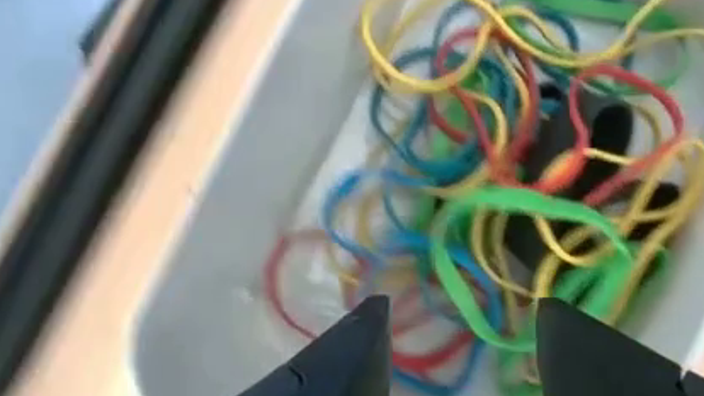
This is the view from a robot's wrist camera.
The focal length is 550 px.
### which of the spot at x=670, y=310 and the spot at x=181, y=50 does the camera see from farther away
the spot at x=181, y=50

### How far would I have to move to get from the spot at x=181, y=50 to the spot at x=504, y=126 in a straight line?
about 0.127 meters

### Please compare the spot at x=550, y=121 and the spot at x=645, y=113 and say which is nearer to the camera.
the spot at x=550, y=121

